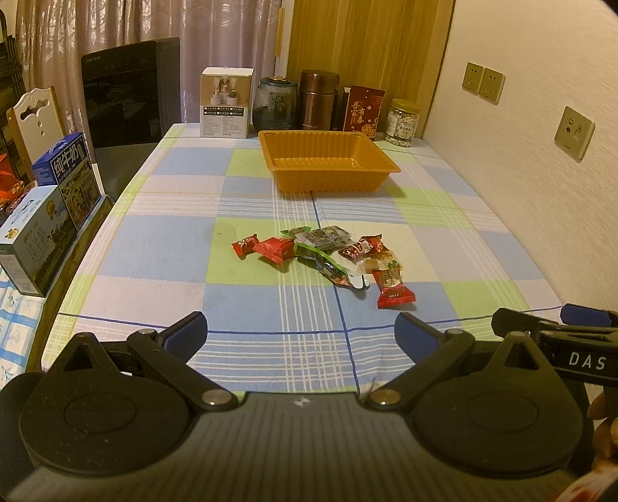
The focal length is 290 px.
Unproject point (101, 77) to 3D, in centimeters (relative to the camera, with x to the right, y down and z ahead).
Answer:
(-70.0, -58.5, 69.6)

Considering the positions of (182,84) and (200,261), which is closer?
(200,261)

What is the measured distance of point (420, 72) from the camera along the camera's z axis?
77.7 cm

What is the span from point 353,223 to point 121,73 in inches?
35.96

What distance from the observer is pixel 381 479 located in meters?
0.036

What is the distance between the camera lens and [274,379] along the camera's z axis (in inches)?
11.32

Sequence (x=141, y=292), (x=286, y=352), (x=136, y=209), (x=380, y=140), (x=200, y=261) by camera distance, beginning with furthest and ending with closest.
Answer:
(x=380, y=140), (x=136, y=209), (x=200, y=261), (x=141, y=292), (x=286, y=352)

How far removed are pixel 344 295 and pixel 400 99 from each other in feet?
2.431

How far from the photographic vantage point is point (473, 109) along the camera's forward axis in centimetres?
65.7

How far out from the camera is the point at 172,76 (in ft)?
2.860

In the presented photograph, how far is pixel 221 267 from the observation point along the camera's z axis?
39.9cm

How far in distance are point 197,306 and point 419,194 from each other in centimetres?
54.0

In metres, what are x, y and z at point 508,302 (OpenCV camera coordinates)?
(0.358, 0.100, 0.398)

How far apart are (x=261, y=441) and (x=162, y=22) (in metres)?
1.909

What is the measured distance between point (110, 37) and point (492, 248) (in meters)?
2.057

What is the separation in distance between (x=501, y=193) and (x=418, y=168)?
248 millimetres

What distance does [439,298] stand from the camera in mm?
396

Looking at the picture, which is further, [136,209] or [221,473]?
[136,209]

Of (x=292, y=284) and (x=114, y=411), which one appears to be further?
(x=292, y=284)

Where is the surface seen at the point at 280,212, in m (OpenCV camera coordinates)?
(-0.037, -0.059, 0.520)

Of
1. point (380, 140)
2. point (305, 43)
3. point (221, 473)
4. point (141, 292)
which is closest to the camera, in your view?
point (221, 473)

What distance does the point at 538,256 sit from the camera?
1.573 ft

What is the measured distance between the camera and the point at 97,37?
105.9 cm
